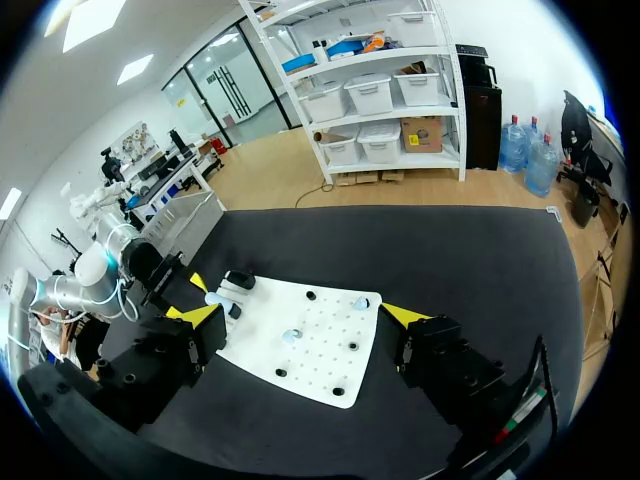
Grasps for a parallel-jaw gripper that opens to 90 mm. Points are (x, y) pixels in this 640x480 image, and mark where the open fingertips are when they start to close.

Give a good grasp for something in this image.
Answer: [[235, 296], [249, 268]]

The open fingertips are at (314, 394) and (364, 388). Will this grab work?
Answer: Yes

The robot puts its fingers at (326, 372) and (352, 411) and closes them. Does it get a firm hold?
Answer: No

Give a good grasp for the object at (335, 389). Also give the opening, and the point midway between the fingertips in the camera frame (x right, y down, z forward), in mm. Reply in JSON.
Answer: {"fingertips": [[322, 397], [356, 386]], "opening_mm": 43, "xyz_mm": [37, 186, 194]}

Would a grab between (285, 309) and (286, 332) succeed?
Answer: No

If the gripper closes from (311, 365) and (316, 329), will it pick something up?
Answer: No

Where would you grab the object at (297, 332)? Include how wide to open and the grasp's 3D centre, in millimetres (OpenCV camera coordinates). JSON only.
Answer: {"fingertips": [[293, 351], [298, 317]], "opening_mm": 51, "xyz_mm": [-16, 138, 267]}

